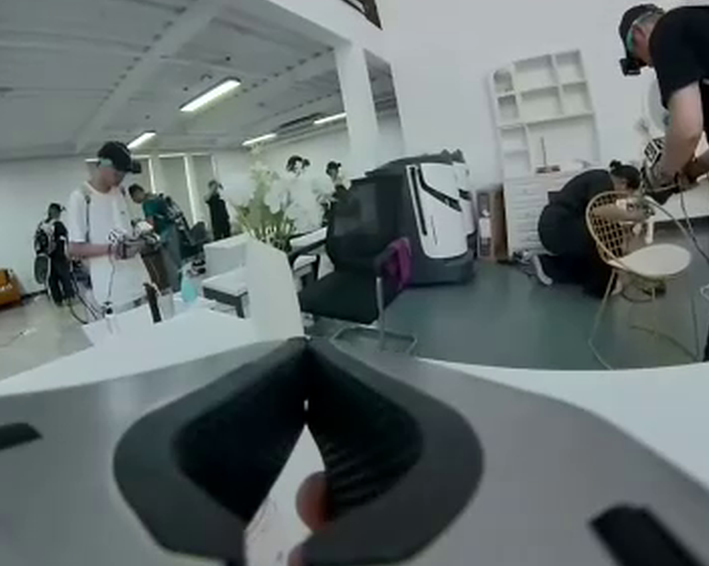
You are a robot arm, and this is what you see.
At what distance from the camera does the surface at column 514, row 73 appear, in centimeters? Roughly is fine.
The depth is 263 centimeters.
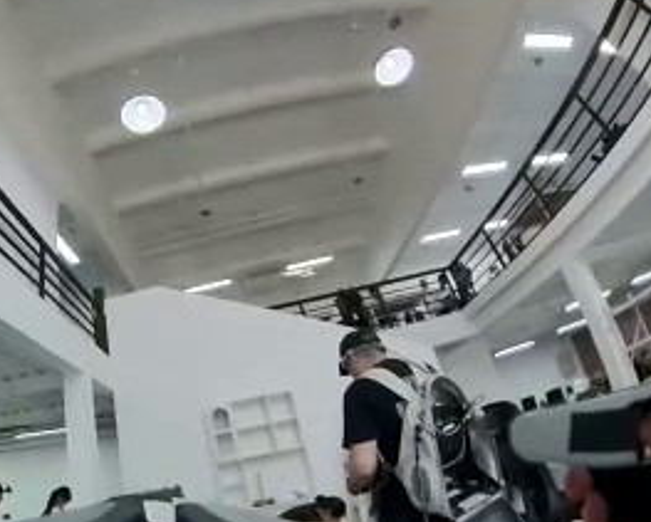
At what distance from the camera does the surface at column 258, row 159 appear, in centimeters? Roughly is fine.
The depth is 766 centimeters.
